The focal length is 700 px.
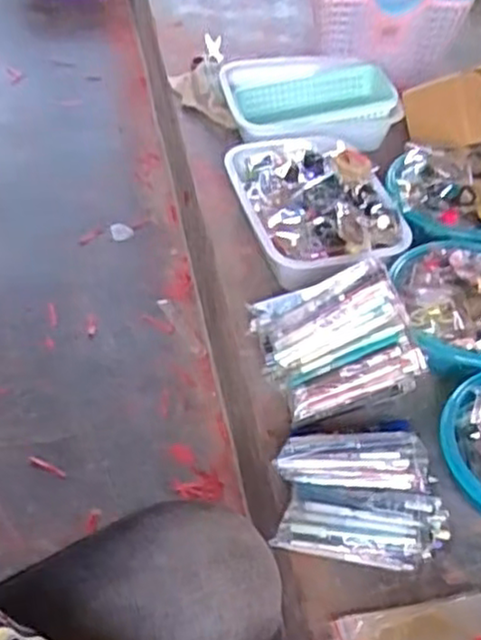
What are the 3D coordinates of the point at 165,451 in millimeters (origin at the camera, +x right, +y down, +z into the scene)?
(-110, 195, 1011)

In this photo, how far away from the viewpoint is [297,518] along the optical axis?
70.9 cm

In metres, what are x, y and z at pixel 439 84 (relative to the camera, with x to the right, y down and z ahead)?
(0.288, -0.328, 1.093)

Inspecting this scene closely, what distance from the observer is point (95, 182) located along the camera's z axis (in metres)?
1.513

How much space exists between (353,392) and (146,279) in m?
0.587

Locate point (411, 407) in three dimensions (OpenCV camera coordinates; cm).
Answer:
(21.5, 11.1, 86.6)

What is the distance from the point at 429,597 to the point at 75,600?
433mm

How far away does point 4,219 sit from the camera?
1.350m

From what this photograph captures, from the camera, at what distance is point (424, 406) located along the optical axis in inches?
33.99

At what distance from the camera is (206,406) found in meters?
1.100

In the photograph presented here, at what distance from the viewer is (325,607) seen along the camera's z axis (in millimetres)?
679

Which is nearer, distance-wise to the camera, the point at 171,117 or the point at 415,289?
the point at 415,289

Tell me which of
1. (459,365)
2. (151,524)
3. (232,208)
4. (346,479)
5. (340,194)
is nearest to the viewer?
(151,524)

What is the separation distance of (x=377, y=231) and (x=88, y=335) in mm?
499

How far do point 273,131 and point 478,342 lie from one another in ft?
1.664

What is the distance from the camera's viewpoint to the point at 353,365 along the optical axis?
803 millimetres

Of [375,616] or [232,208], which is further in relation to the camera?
[232,208]

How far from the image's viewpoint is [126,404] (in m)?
1.091

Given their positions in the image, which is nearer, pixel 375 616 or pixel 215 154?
pixel 375 616

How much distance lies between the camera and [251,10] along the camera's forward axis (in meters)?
1.510

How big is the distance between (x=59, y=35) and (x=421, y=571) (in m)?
1.568

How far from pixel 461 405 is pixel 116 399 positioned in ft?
1.808

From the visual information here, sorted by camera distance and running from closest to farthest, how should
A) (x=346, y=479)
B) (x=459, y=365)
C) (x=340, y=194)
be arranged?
(x=346, y=479) → (x=459, y=365) → (x=340, y=194)
